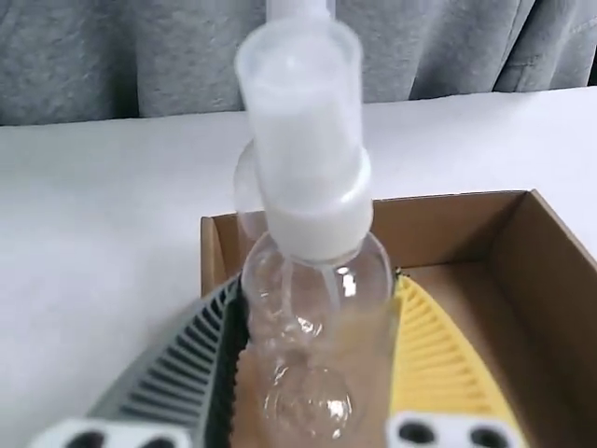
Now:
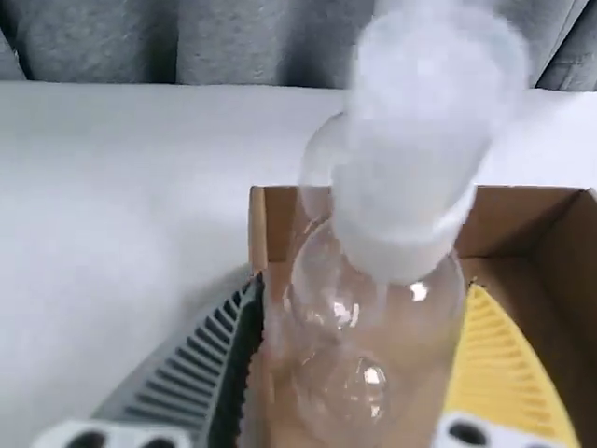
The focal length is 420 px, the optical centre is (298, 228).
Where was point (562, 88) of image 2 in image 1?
[517, 89]
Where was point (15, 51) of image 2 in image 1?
out of view
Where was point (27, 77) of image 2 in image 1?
out of view
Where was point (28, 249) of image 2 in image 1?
out of view
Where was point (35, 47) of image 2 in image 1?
out of view
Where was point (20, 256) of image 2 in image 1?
out of view
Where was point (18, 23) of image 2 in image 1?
out of view
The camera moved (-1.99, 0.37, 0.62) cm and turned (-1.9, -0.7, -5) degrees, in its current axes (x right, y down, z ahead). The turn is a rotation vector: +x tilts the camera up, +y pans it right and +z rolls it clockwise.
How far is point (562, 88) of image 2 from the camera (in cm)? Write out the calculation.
Match in image 1: (517, 89)
Lens distortion: small
With the camera's turn undone = (517, 89) rotated by (1.9, 0.7, 5) degrees = (538, 93)
Parallax in x = 538 - 562 = -24 px
Pixels from centre = 538 - 298 = 240 px
Depth = (focal length * move right - pixels from centre * move ahead) / parallax = (420 * (-1.99) - 240 * 0.62) / (-24) = (-835.8 - 148.8) / (-24) = -984.6 / (-24) = 41.0 cm
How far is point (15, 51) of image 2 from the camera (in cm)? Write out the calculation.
Match in image 1: out of view, so can't triangulate
Estimated depth ≈ 33.8 cm
